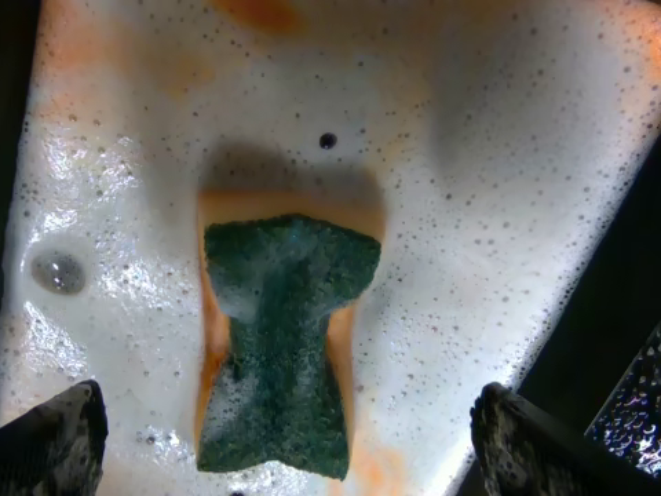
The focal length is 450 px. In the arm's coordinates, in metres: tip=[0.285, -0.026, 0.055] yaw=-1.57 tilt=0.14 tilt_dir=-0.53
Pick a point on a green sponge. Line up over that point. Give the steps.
Green sponge: at (280, 343)
Going straight down, the gripper lands at: (277, 322)
Offset right in the picture ≈ 0.000 m
Offset up in the picture ≈ -0.007 m
Picture right, in the arm's axes = (cos(yaw), sin(yaw)) = (cos(-1.57), sin(-1.57)) = (0.001, -1.000)
Picture up, in the arm's axes = (-sin(yaw), cos(yaw)) = (1.000, 0.001)
Move = offset right · picture right + offset up · picture up = 0.000 · (0.001, -1.000) + (-0.007) · (1.000, 0.001) = (-0.007, 0.000) m
New position = tip + move = (0.285, -0.026) + (-0.007, 0.000) = (0.278, -0.026) m
Distance to move = √((-0.007)² + 0.000²) = 0.007 m
Already lined up (within 0.02 m)? 0.007 < 0.02, so yes
